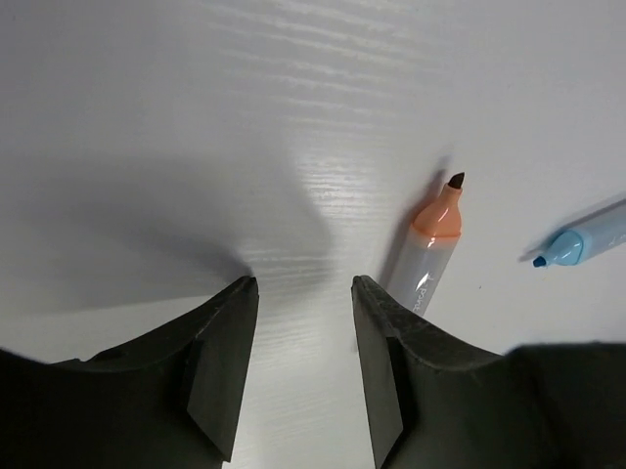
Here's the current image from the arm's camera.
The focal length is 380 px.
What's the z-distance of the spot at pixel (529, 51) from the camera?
Around 13.2 cm
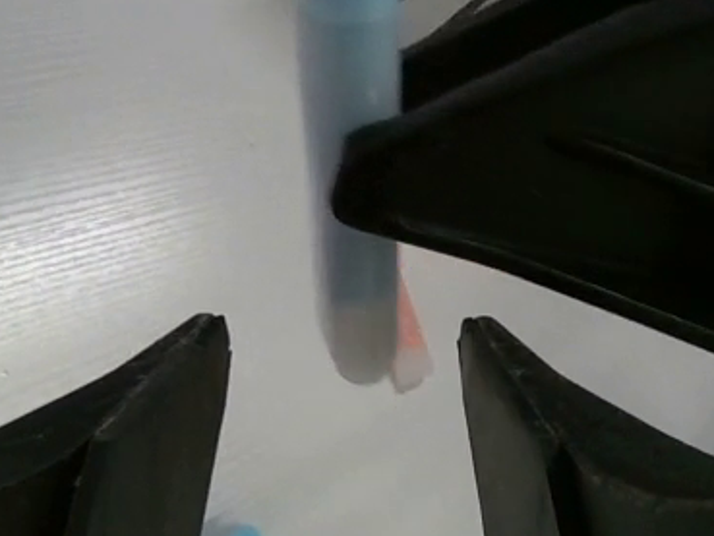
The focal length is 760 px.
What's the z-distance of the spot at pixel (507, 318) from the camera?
Around 47.0 cm
